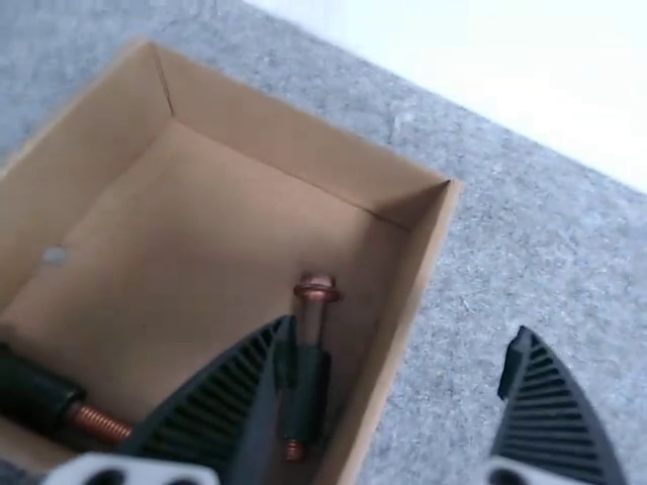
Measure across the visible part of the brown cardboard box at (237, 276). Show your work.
Actual size ≈ 14.8 cm
Edges: (8, 171), (401, 352)
Size in the image = √((401 − 8)² + (352 − 171)²) = 433 px
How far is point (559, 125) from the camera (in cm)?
26.7
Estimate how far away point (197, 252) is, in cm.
20.7
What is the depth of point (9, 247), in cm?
17.0
